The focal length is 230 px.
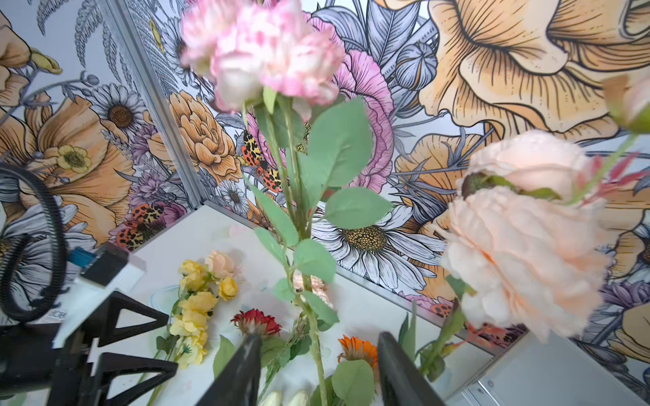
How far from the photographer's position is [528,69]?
241 millimetres

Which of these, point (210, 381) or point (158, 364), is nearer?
point (158, 364)

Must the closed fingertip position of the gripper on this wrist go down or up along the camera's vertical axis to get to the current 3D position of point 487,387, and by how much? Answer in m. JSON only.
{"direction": "down", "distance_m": 0.151}

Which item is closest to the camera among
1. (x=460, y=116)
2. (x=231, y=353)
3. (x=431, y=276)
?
(x=460, y=116)

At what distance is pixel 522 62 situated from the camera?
0.24 meters

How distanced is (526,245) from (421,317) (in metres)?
0.47

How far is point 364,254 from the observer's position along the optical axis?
0.54 m

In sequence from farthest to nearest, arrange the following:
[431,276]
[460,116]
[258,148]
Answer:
[258,148] → [431,276] → [460,116]

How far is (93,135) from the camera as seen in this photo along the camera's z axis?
1.761 ft

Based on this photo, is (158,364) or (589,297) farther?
(158,364)

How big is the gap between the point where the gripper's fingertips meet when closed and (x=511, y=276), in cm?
9.0

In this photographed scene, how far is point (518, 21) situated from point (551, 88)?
0.242ft

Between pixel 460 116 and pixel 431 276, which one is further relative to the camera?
pixel 431 276

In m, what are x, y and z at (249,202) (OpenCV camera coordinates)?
(-0.208, -0.027, 0.679)

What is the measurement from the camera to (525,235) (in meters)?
0.10

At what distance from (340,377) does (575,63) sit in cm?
48.2

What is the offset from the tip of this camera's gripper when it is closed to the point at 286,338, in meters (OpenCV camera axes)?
(-0.068, 0.190, 0.371)

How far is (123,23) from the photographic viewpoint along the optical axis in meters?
0.51

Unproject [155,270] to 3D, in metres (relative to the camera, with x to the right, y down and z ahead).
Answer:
(-0.426, 0.140, 0.592)

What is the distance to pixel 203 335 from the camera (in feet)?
1.48

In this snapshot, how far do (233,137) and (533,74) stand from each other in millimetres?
539

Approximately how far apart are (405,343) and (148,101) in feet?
2.52

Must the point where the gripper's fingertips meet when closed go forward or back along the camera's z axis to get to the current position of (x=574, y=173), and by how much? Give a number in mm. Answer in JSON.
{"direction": "forward", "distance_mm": 30}

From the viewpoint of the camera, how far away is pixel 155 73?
22.62 inches

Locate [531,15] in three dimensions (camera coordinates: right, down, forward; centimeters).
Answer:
(20.6, -17.9, 22.1)

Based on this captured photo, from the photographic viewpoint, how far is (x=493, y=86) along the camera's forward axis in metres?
0.26

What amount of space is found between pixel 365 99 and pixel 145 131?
0.62 m
